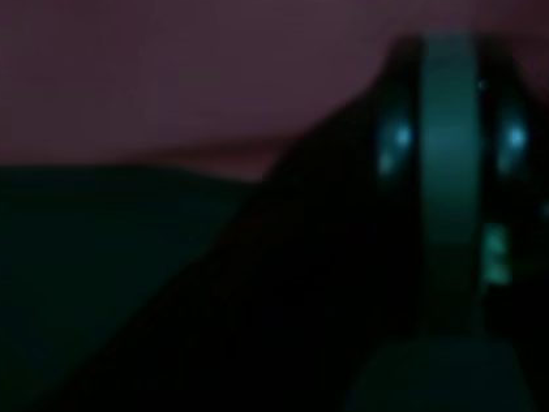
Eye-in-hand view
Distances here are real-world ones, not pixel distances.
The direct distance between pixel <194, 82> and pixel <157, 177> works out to 3.0 centimetres.
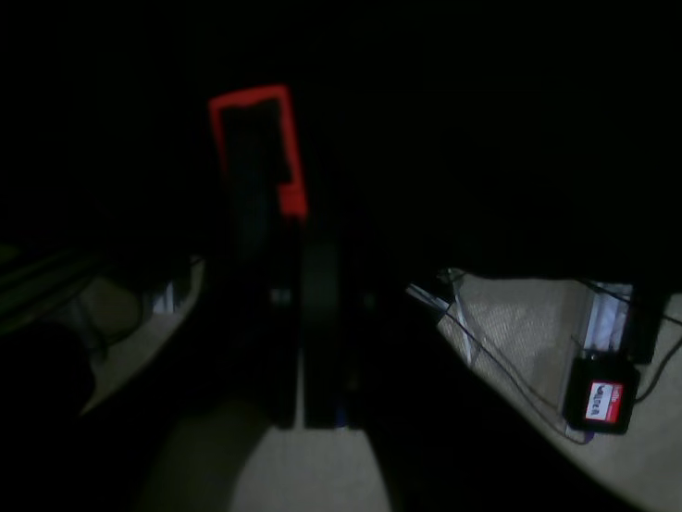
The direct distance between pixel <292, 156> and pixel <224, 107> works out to 2.9 centimetres.
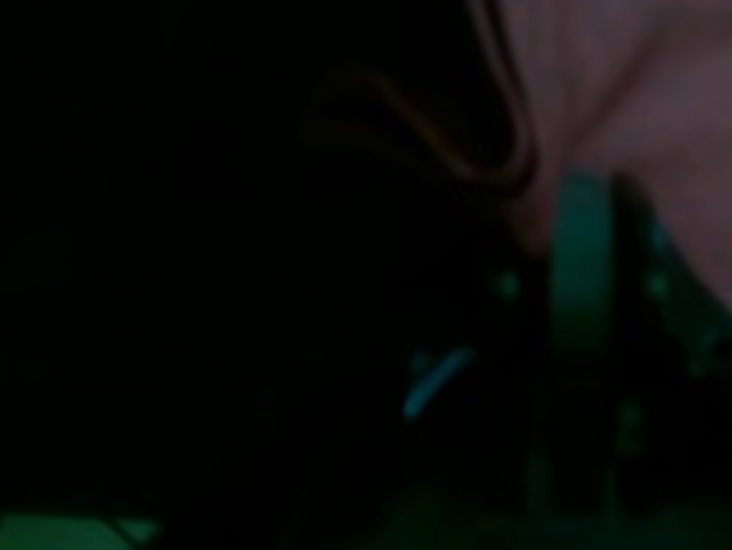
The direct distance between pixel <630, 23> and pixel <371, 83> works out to 6.4 centimetres.
